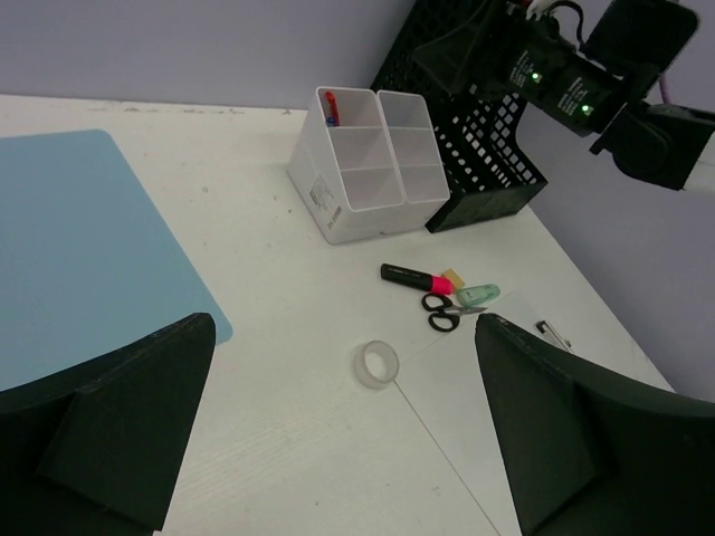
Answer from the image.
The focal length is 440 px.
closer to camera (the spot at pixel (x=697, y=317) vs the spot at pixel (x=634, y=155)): spot at pixel (x=634, y=155)
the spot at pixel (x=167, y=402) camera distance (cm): 11.5
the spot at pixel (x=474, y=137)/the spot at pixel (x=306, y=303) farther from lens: spot at pixel (x=474, y=137)
